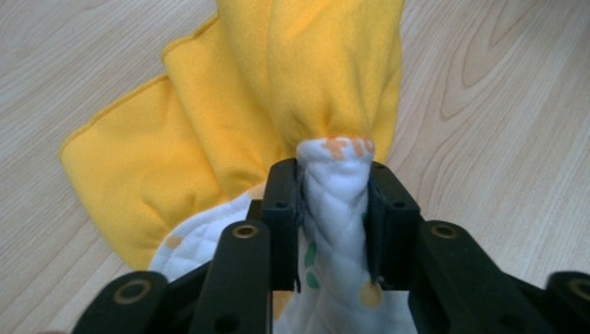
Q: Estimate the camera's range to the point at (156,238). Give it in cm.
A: 13.8cm
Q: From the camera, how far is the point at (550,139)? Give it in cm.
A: 18.0cm
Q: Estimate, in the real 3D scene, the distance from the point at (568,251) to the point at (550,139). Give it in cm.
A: 6.5cm
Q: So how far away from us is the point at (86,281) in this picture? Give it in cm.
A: 14.7cm
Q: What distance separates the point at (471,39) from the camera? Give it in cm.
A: 19.7cm
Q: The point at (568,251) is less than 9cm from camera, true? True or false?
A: false
